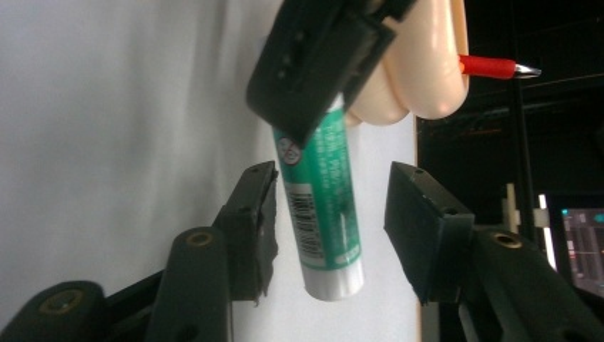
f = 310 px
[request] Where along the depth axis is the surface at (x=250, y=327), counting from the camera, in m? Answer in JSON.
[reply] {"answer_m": 0.167}
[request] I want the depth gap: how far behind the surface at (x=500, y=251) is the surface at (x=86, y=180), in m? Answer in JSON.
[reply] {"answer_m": 0.041}
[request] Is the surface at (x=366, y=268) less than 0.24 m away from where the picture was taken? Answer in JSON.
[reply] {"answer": false}
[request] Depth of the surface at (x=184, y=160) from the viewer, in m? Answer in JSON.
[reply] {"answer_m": 0.137}
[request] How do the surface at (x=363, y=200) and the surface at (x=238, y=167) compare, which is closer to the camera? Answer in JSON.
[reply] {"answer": "surface at (x=238, y=167)"}
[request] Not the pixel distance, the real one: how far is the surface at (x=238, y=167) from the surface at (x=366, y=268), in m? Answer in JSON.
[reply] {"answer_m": 0.197}
